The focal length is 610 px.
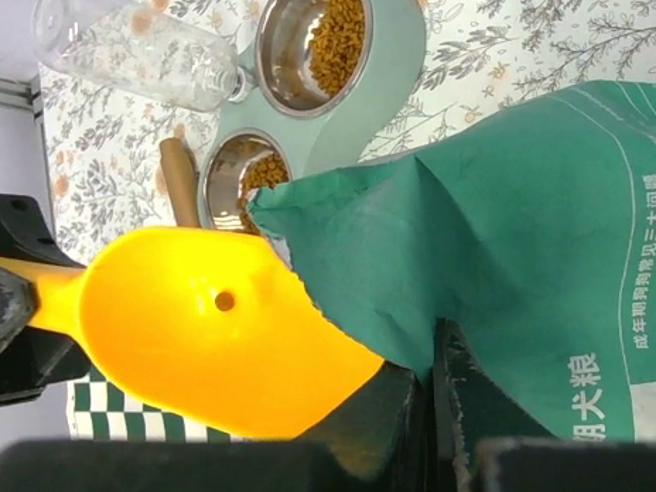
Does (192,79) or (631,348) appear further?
(192,79)

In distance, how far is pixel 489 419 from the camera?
3.28 inches

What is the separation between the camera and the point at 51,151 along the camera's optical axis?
0.919m

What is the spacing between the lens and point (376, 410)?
89 millimetres

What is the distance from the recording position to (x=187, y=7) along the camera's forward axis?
0.736m

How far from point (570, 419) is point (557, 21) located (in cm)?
38.9

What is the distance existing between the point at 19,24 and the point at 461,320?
87.6 centimetres

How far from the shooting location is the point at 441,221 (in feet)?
0.452

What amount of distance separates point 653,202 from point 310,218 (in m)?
0.085

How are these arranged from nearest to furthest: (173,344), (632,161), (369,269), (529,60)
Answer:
1. (369,269)
2. (632,161)
3. (173,344)
4. (529,60)

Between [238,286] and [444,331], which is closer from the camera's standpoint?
[444,331]

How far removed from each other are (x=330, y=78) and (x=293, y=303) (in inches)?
14.98

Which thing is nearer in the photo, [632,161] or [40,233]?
[632,161]

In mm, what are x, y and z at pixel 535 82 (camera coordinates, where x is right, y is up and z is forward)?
(161, 128, 459)

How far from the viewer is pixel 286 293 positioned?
0.225 meters

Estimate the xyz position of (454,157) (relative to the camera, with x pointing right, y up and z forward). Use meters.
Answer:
(0.031, 0.021, 0.145)

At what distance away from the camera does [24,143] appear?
3.286 ft

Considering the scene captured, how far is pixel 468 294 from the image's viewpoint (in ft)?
0.463

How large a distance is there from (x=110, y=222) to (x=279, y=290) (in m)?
0.648

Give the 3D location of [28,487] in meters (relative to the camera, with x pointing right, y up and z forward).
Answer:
(-0.016, -0.013, 0.035)

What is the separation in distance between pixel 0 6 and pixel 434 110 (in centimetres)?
58.1

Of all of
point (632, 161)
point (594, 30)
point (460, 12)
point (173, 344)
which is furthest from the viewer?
point (460, 12)

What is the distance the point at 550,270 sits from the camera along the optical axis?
146 mm
